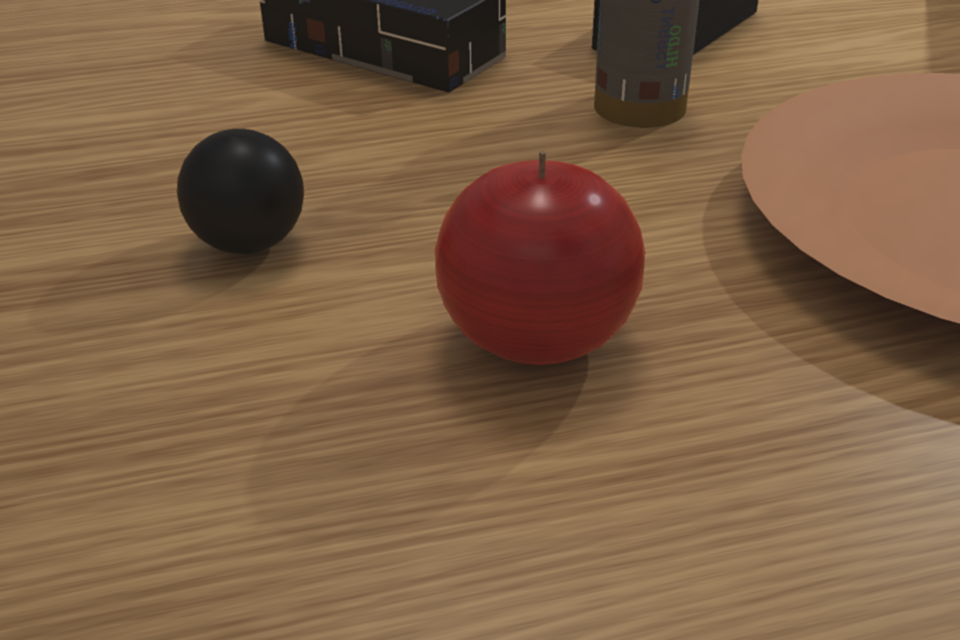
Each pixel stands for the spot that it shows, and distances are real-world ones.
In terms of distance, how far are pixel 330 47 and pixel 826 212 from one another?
12.93 inches

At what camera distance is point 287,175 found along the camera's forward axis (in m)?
0.473

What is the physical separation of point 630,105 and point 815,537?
30.4 cm

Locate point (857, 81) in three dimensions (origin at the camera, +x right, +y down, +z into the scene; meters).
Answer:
(0.208, -0.132, 0.589)

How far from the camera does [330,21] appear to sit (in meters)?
0.659

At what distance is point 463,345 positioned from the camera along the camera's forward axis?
1.447 feet

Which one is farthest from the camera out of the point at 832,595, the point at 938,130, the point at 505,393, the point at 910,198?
the point at 938,130

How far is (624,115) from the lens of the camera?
1.955ft

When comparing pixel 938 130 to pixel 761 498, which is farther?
pixel 938 130

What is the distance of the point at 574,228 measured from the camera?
384 mm

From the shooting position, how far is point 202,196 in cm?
46.2

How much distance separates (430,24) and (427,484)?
331mm

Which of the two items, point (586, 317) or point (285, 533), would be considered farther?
point (586, 317)

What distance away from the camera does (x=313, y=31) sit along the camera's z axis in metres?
0.671

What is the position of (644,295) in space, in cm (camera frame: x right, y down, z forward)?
(7.2, -1.1, 46.8)

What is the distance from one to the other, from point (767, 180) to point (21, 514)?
35.4cm

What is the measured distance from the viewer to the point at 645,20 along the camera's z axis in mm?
560
